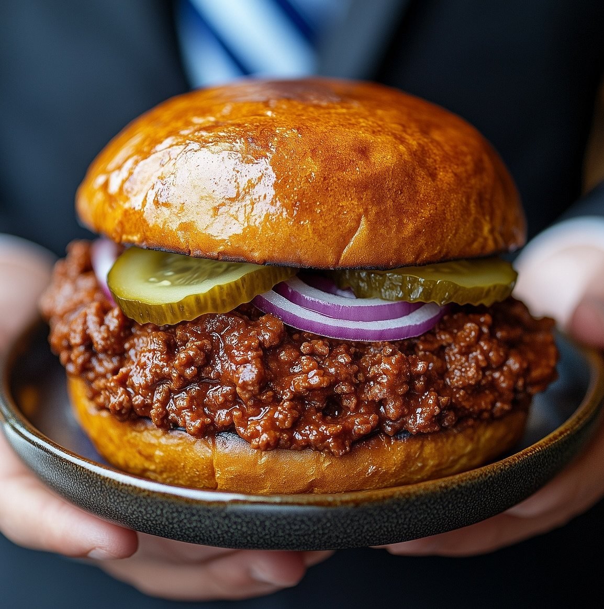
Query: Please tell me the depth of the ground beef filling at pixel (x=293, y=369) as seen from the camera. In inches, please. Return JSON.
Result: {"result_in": 9.3}
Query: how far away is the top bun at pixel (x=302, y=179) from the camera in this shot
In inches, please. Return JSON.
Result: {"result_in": 8.8}
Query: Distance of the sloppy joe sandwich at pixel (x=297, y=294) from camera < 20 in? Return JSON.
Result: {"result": true}
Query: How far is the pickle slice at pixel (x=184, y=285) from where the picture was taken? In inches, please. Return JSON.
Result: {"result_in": 9.2}
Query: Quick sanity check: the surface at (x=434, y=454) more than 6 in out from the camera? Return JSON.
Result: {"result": true}
